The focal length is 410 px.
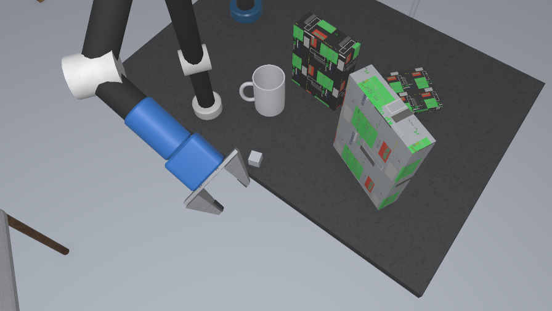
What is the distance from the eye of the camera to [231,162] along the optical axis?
1.824 feet

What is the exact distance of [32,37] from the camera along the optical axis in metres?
2.215

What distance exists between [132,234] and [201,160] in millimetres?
1278

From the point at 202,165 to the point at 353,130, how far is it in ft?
1.412

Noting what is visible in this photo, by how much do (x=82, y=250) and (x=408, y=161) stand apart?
4.714 feet

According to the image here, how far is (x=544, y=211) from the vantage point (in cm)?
171.4

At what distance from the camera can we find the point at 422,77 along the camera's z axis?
1.115 m

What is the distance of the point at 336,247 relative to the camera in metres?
1.654

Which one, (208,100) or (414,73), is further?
(414,73)

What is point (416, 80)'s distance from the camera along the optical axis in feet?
3.642

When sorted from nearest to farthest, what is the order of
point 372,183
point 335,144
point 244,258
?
point 372,183, point 335,144, point 244,258

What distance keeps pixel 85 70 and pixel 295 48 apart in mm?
603

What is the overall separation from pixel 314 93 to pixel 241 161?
58.1cm

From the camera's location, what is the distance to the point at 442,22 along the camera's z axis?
222.8 cm

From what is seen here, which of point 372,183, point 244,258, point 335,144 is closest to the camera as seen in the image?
point 372,183

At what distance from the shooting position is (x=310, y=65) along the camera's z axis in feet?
3.362

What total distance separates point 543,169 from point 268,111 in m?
1.427

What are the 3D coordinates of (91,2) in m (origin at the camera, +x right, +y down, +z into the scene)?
(-1.062, -0.882, 2.337)

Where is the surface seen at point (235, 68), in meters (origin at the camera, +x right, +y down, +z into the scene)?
(-0.118, -0.250, 1.164)

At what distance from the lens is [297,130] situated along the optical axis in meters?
1.064

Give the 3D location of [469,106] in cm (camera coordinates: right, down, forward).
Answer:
(52.0, -13.2, 109.2)

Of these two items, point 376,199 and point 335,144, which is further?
point 335,144
